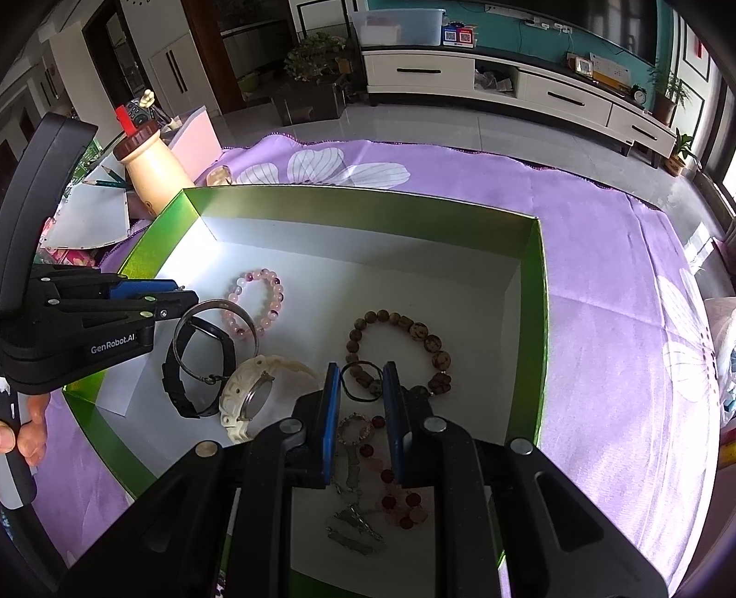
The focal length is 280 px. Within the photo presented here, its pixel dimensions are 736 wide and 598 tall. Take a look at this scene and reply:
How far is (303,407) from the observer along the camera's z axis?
0.087 meters

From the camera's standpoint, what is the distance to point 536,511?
0.133 ft

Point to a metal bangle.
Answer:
(215, 340)

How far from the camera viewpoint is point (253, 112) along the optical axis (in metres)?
1.766

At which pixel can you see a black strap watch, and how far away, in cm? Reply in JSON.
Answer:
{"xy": [193, 391], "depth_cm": 17.6}

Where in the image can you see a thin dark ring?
[361, 380]

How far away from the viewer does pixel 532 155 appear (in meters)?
1.038

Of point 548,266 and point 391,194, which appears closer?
point 391,194

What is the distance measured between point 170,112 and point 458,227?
3257mm

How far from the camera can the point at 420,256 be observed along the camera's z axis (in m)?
0.189

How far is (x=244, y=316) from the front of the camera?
0.189m

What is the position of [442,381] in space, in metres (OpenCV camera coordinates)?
(0.044, 0.049, 0.160)

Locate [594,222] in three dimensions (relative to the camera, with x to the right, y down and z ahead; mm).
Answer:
(240, -80, 222)

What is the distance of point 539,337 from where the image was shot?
0.340 feet

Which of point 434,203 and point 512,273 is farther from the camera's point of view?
point 512,273

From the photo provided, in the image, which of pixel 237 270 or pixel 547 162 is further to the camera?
pixel 547 162

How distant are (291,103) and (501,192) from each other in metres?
1.563

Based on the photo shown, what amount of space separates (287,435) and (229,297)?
0.175m

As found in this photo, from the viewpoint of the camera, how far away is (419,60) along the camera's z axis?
1094 mm

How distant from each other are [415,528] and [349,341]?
0.125 metres
